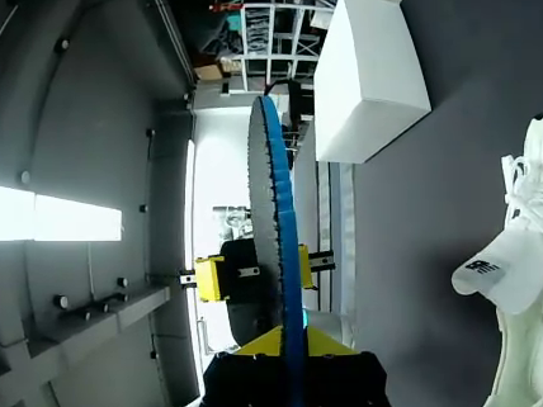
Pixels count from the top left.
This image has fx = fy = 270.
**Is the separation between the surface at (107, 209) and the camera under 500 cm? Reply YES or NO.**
YES.

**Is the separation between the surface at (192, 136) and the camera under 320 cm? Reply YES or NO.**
NO.

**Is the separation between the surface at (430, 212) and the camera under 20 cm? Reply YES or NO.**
NO.

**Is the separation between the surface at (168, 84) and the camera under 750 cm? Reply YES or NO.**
YES.

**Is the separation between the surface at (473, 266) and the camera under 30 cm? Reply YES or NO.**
YES.

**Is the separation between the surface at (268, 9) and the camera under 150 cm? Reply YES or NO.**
NO.

